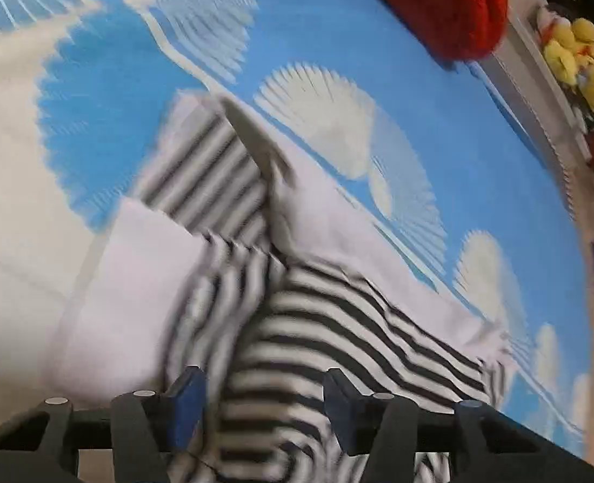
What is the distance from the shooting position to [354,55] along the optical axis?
454 millimetres

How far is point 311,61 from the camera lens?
1.281ft

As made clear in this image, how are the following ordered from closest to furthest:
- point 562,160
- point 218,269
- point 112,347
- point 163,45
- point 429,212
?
1. point 112,347
2. point 218,269
3. point 163,45
4. point 429,212
5. point 562,160

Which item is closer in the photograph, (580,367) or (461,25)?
(461,25)

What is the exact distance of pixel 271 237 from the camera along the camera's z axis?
0.822 feet

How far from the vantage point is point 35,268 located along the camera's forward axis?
0.178 m

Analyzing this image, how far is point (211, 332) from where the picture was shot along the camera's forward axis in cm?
21.6

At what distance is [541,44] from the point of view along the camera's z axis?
3.350 ft

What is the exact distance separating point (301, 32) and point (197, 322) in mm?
336

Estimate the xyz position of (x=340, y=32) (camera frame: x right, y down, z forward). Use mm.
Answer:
(57, -262, 451)

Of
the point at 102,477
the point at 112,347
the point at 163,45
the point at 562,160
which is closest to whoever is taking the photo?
the point at 102,477

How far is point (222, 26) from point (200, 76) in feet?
0.241

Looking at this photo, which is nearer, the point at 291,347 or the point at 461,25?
the point at 291,347

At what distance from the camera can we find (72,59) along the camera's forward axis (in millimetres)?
220

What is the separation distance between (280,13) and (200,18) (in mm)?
114

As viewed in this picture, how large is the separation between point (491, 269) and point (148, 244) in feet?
1.587

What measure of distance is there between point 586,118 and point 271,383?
1.527 m

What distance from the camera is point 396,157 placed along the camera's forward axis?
44.1 centimetres

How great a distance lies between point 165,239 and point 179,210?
0.020m

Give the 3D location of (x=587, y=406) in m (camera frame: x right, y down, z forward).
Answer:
(0.775, 0.404, 0.779)

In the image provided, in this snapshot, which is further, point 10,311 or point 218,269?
point 218,269

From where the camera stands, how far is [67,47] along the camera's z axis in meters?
0.219

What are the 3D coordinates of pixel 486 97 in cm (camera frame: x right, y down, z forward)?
(42.0, -32.5, 77.4)
